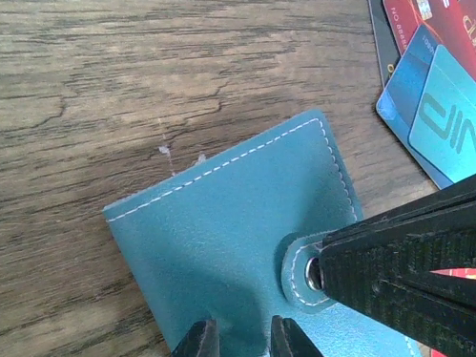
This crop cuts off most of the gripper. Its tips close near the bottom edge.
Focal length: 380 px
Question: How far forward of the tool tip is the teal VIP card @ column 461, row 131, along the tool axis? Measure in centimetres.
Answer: ~10.7cm

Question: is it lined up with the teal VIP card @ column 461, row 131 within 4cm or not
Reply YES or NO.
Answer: NO

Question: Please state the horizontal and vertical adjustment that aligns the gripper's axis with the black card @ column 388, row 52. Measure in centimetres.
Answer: right by 6.1cm, up by 6.4cm

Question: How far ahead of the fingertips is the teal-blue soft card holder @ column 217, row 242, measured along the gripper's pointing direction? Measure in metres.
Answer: ~0.012m

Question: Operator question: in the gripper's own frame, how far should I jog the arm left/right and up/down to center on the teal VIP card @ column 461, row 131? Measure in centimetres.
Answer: right by 10.5cm, up by 2.9cm

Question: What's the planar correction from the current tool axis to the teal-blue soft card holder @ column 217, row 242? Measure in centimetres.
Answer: left by 0.7cm, up by 2.2cm

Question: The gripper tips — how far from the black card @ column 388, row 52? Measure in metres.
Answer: ~0.134m

